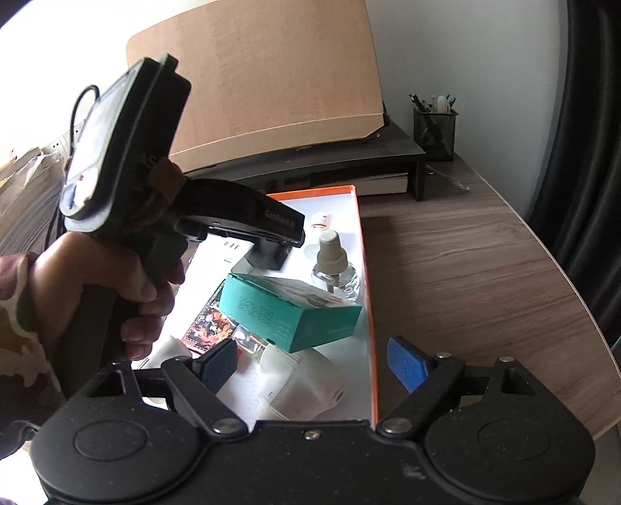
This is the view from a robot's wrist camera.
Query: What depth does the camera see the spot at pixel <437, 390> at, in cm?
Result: About 6.9 centimeters
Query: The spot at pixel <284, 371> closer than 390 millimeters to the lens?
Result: Yes
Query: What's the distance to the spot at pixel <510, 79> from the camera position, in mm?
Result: About 413 millimeters
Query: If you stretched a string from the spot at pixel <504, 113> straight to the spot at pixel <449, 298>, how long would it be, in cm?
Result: About 52.9 centimeters
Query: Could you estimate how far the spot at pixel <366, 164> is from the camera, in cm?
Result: About 35.4 centimeters
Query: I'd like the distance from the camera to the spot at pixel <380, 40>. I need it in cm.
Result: About 39.2 centimeters
